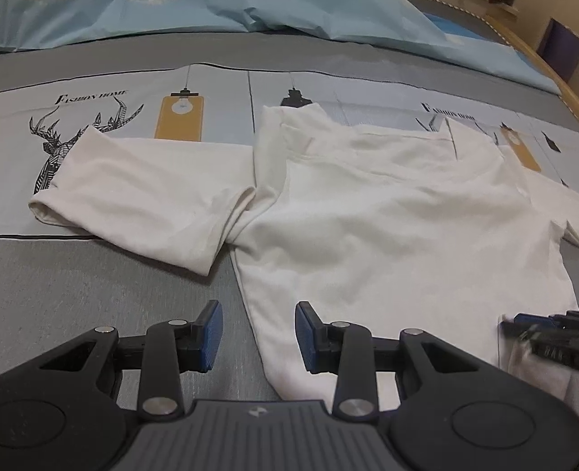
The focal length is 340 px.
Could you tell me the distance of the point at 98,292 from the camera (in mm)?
271

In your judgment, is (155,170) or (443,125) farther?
(443,125)

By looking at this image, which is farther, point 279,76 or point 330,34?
point 330,34

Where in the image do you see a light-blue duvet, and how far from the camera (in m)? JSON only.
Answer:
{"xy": [223, 6], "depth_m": 0.568}

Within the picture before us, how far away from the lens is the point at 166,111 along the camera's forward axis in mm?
417

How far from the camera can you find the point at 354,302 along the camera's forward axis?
29.5 centimetres

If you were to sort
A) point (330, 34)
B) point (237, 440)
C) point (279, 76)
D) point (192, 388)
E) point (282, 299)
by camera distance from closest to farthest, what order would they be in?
point (237, 440) < point (192, 388) < point (282, 299) < point (279, 76) < point (330, 34)

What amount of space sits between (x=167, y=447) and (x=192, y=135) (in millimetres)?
400

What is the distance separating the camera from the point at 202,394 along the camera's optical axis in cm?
24.4

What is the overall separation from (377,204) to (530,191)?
339 mm

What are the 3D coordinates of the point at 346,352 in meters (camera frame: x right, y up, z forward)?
(0.016, -0.032, 0.086)

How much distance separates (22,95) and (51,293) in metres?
0.402

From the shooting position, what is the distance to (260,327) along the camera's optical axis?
0.280 m

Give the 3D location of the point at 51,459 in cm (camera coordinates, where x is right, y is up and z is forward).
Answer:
(-3.9, -3.9, 3.6)

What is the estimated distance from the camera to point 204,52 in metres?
0.521

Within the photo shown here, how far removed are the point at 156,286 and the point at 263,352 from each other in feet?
0.368

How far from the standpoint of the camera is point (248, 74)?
0.495 metres

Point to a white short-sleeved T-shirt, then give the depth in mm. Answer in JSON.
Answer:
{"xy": [382, 214], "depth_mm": 351}

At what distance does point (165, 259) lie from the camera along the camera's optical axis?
0.292 meters
